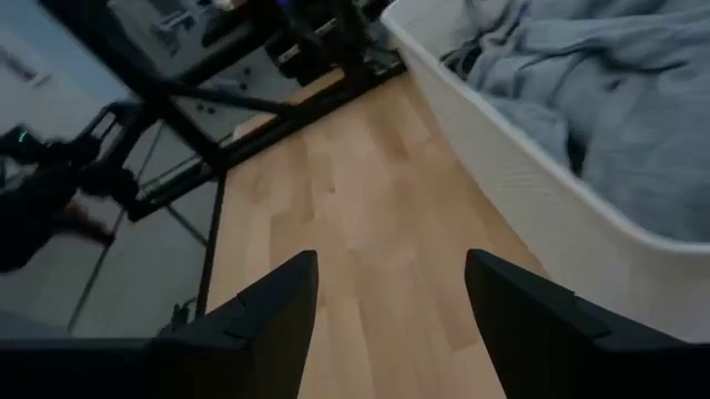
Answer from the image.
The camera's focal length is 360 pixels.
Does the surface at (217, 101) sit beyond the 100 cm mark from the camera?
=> No.
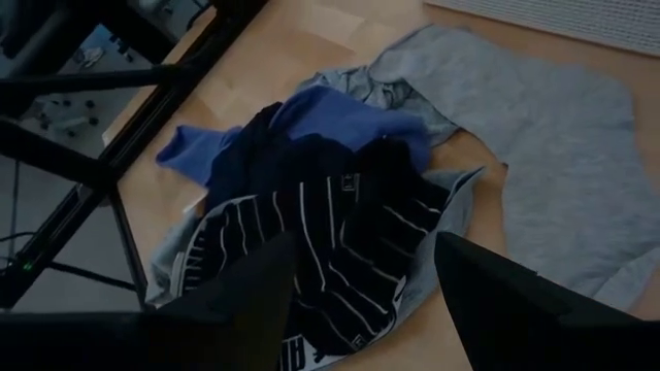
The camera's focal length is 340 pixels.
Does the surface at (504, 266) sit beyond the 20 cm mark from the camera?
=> No.
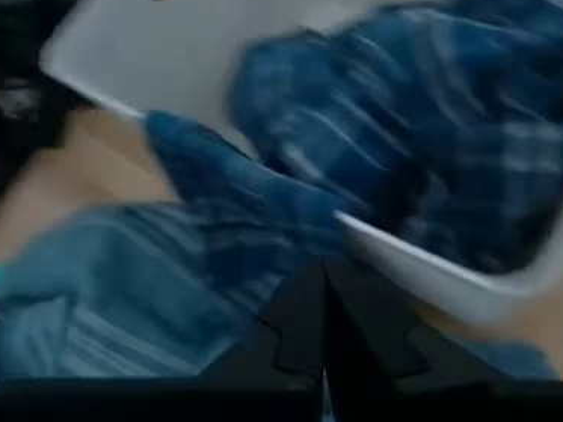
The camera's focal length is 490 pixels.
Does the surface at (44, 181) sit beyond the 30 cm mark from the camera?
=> Yes.
